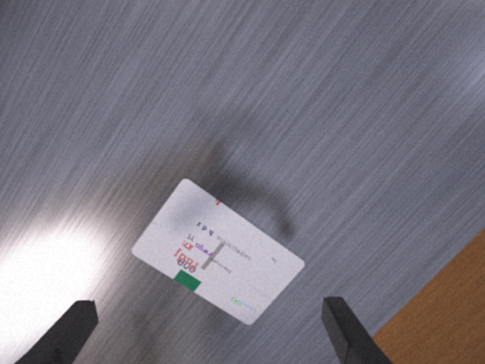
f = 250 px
In this picture, how far from the camera is the card at (217, 253)? Answer in a sentence.
In camera coordinates, the card at (217, 253) has a depth of 140 mm.
Is the spot at pixel (415, 199) less than 80 mm out from the lens? True or false?
False.
Which of the two, the spot at pixel (400, 328) or the spot at pixel (197, 141), is further from the camera? Answer in a sentence.
Of the spot at pixel (400, 328) and the spot at pixel (197, 141), the more distant from the viewpoint is the spot at pixel (400, 328).
In three-dimensional space, how far apart are the spot at pixel (415, 199) and the card at (217, 253)? Answer in a sentence.
Measured in 3D, the distance from the spot at pixel (415, 199) to the card at (217, 253) is 115 mm.
What's the extra depth of the spot at pixel (372, 275) beyond the spot at pixel (85, 128)? Answer in a sentence.
The spot at pixel (372, 275) is farther from the camera than the spot at pixel (85, 128) by 28 mm.
What distance separates the spot at pixel (376, 138) from the camera? Answer in a sentence.
The spot at pixel (376, 138) appears at a camera distance of 133 mm.
Report the depth value at the spot at pixel (109, 152). Answer in a sentence.
The distance from the camera to the spot at pixel (109, 152) is 125 mm.
